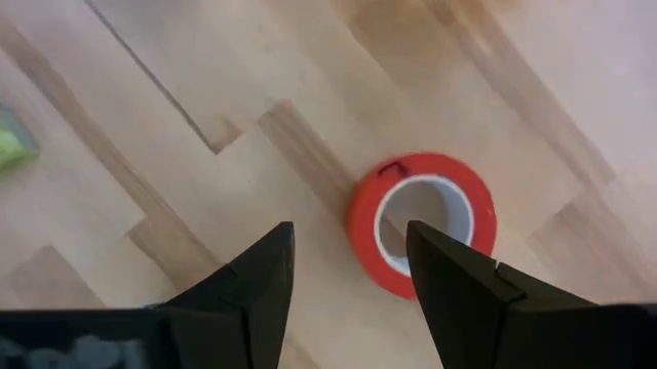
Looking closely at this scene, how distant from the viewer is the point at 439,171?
14.6 centimetres

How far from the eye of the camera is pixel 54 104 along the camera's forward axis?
155 mm

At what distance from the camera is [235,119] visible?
15.5 centimetres

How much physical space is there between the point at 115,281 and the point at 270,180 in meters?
0.09

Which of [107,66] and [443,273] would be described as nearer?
[443,273]

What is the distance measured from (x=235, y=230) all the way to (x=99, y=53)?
10.3 centimetres

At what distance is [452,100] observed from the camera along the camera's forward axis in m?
0.16

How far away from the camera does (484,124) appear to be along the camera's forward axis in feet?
0.52

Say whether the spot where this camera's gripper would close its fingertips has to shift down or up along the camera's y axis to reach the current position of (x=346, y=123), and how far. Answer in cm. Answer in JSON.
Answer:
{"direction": "up", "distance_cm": 4.7}

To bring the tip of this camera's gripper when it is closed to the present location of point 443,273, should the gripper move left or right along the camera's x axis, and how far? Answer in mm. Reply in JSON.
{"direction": "right", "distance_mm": 20}

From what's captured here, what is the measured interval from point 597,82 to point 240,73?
0.17 metres

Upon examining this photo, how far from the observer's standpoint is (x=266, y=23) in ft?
0.51

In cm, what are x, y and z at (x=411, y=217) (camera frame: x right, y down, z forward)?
(4.0, 1.6, 15.9)

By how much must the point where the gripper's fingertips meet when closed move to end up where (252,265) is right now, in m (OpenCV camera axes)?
(-0.028, 0.000, -0.034)

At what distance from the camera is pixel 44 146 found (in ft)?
0.51

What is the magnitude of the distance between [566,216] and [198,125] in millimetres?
180

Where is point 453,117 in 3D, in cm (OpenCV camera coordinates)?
(5.9, -3.1, 15.7)

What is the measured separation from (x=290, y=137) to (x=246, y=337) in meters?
0.11

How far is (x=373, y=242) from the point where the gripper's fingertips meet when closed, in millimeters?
39

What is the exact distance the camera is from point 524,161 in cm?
15.8

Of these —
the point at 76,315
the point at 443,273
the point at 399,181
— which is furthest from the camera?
the point at 399,181

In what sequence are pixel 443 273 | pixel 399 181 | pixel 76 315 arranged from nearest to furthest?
pixel 76 315 < pixel 443 273 < pixel 399 181

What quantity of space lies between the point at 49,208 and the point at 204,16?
0.382ft

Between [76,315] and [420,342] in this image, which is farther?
[420,342]

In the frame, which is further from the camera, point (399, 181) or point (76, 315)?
point (399, 181)

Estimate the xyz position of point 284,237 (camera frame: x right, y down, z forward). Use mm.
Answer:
(-12, 15, 95)

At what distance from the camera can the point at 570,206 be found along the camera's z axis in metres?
0.16
